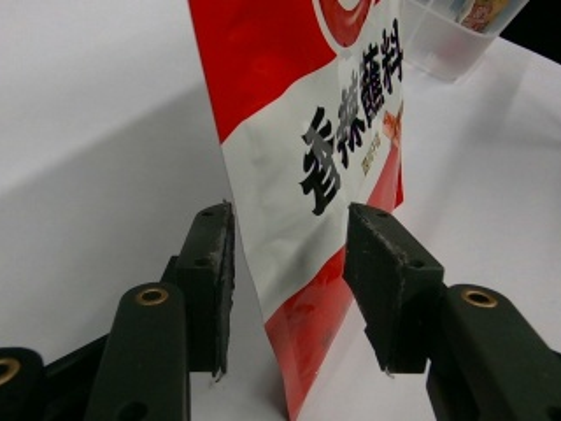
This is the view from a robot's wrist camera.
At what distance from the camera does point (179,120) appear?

9.6 inches

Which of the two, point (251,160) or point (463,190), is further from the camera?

Point (463,190)

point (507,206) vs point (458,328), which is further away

Point (507,206)

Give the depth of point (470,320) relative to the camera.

2.5 inches

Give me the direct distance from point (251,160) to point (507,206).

9.9 inches

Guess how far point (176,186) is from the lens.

8.2 inches

